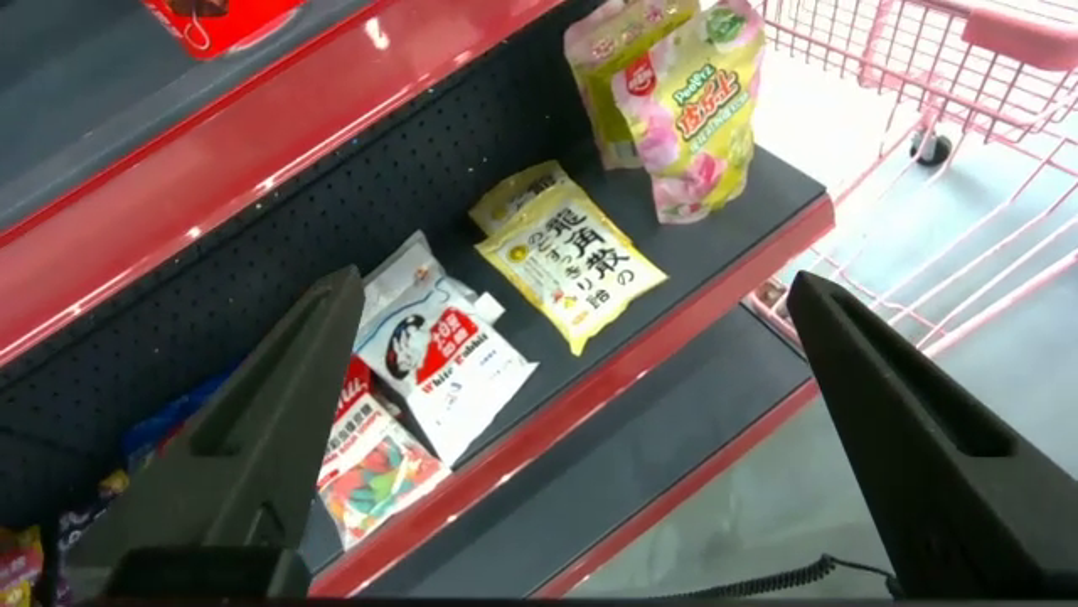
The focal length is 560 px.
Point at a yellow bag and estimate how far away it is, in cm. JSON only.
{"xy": [573, 253], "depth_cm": 62.4}
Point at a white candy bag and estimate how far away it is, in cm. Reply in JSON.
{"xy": [442, 358], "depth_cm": 58.8}
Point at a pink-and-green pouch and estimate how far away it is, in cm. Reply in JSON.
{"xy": [699, 102], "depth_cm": 54.4}
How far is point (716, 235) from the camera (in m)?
0.624
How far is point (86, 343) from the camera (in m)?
0.578
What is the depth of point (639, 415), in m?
0.945
